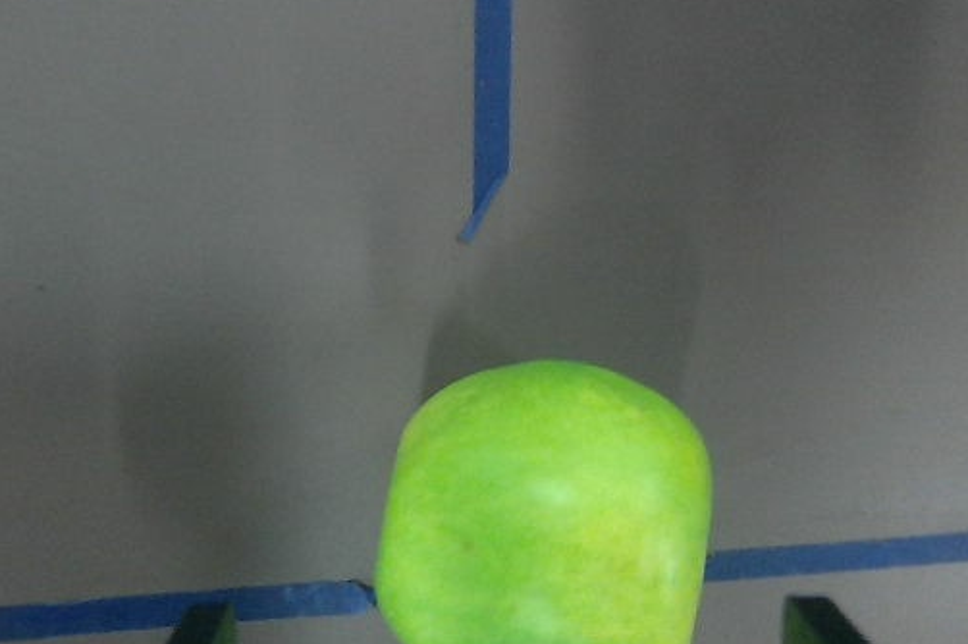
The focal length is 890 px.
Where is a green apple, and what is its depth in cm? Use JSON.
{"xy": [540, 560], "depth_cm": 18.3}
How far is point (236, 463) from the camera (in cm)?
23.8
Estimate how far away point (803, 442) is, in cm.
26.6
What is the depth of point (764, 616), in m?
0.273
